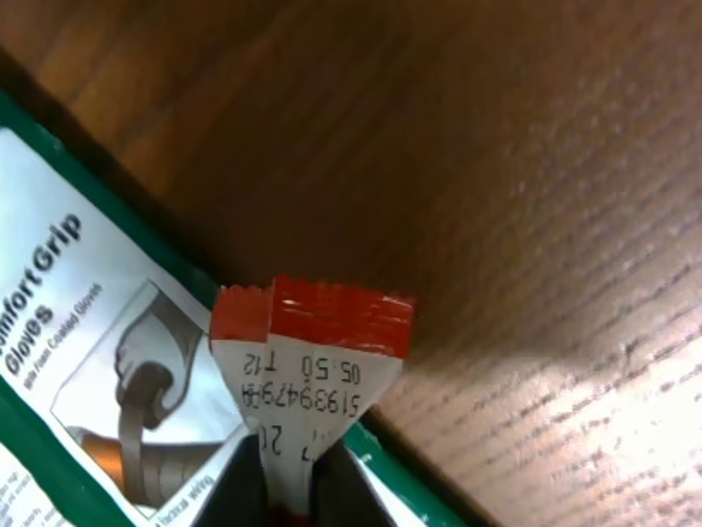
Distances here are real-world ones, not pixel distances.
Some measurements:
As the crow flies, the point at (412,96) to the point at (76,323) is 0.092 m.
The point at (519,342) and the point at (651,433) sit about 0.029 m from each other.
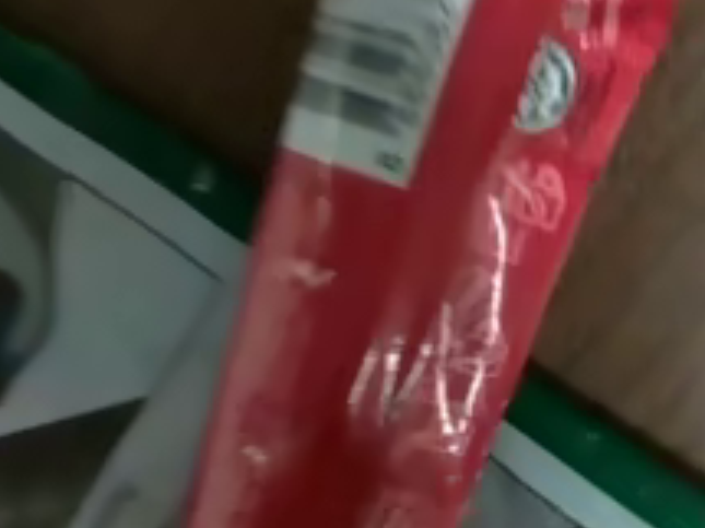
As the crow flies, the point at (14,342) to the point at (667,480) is 0.069 m.
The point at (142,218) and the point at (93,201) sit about 0.006 m from each other.
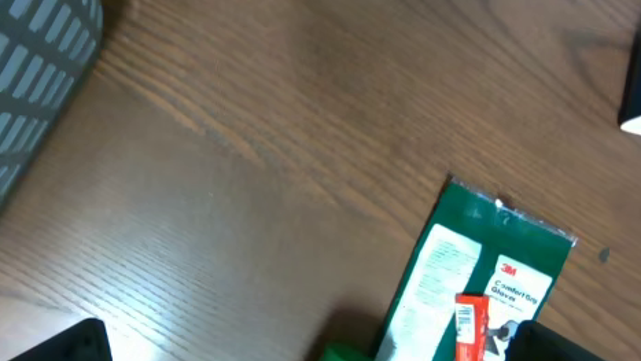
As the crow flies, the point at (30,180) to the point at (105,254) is 0.084 m.
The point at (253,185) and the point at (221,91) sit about 0.086 m from each other.
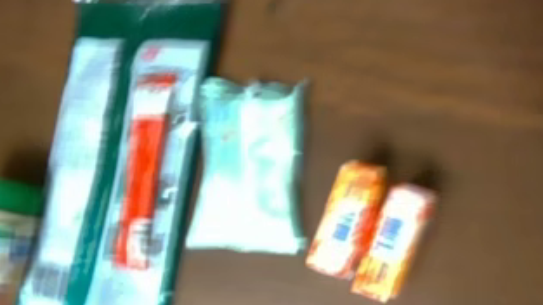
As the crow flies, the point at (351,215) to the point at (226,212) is 0.100 m.
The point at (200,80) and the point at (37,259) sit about 0.202 m from each other.
